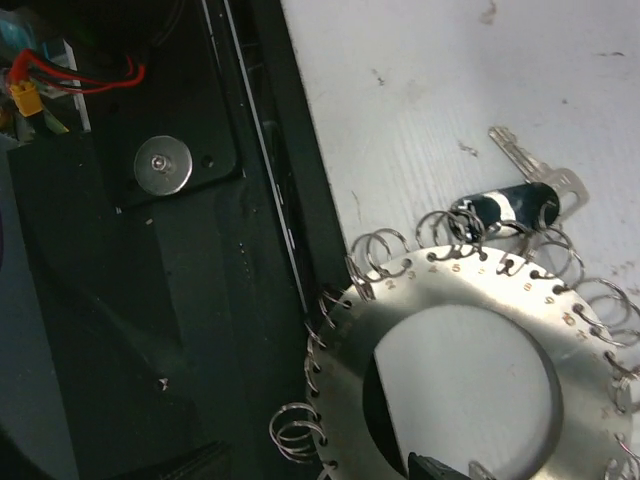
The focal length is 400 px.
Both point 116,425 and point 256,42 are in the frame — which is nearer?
point 256,42

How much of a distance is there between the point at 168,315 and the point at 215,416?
56mm

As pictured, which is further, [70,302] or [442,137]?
[70,302]

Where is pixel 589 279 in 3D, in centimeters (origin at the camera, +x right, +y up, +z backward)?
(11.7, -1.8, -16.8)

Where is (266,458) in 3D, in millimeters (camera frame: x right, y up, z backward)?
(-26, -109, -194)

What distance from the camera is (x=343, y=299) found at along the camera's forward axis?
18.3cm

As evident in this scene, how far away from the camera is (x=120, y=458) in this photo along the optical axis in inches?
8.03

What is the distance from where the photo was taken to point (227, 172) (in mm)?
182

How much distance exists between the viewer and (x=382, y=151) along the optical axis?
0.576 feet

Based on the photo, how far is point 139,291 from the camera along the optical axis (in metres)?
0.193

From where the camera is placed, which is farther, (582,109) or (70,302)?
(70,302)

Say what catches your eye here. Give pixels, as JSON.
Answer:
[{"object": "keyring", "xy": [340, 400]}]

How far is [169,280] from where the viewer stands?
19.1cm

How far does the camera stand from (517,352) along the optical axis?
174 mm

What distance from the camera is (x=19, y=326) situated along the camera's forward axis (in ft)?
0.670

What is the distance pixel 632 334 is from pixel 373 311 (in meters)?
0.111

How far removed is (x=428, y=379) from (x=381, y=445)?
0.130 feet

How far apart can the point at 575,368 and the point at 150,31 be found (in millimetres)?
244
